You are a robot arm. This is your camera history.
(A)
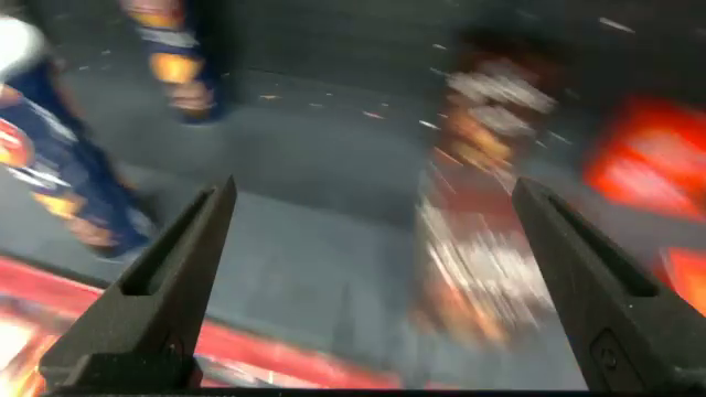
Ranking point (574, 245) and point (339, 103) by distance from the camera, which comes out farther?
point (339, 103)

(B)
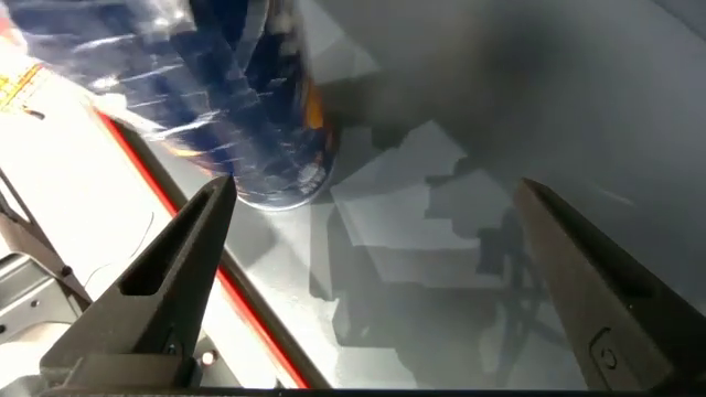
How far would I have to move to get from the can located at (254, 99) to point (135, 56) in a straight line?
3.1 centimeters

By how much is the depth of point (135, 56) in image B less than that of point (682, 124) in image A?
28.8 centimeters

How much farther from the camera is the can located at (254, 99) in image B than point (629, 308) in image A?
2.3 centimeters

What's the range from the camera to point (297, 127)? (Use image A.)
47.2 centimeters

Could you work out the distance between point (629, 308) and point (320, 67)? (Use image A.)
44.9 centimeters

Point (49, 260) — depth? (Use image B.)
28.5 centimeters

